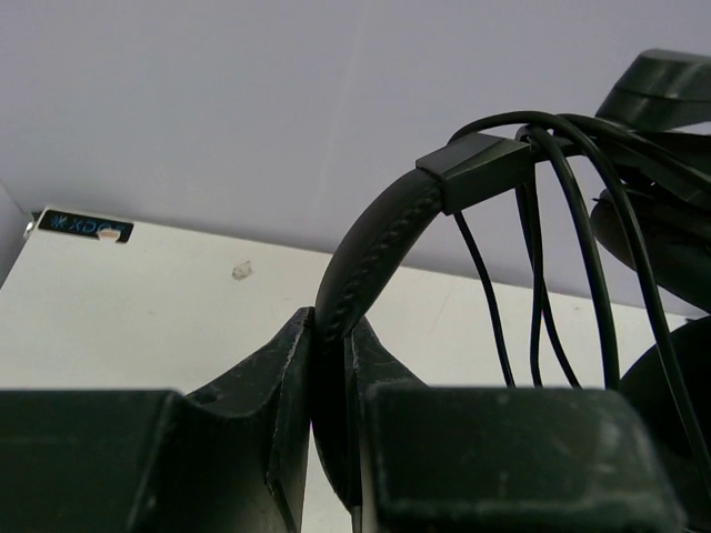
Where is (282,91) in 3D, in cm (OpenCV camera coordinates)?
(-6.2, -17.1, 41.5)

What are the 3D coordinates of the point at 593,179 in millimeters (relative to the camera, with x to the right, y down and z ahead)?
(285, -106, 500)

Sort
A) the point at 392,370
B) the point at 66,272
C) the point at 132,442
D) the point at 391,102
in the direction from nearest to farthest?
the point at 132,442
the point at 392,370
the point at 391,102
the point at 66,272

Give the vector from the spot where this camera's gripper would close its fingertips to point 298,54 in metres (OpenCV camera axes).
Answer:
(-0.038, -0.208, 0.234)

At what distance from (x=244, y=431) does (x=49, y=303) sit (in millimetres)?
566

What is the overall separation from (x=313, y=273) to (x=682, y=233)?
0.50 meters

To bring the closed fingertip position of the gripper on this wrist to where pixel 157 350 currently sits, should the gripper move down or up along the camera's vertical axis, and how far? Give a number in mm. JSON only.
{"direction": "down", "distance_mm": 76}

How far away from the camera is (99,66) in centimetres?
40.0

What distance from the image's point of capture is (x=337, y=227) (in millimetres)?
589

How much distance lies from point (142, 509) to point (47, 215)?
2.151 ft

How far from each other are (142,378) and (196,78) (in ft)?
1.06

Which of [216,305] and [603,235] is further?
[216,305]

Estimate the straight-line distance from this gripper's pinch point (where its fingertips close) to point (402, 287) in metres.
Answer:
0.48

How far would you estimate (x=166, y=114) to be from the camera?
17.50 inches

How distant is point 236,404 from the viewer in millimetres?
72

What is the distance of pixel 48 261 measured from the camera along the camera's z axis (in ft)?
1.75

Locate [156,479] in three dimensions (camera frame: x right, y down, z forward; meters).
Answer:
(-0.016, 0.017, 0.036)

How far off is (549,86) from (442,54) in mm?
105

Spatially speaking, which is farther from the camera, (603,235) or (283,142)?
(283,142)

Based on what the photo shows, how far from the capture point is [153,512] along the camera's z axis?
0.119 ft

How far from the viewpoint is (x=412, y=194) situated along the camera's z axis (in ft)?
0.37

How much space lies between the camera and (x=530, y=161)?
0.12 meters

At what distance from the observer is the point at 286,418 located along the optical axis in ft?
0.27

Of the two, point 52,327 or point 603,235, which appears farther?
point 52,327

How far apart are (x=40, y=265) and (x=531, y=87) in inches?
22.90

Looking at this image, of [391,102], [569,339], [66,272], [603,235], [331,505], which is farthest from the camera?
[569,339]

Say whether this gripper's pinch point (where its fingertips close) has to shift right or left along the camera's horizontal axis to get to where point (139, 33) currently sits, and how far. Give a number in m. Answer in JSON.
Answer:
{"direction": "left", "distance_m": 0.174}
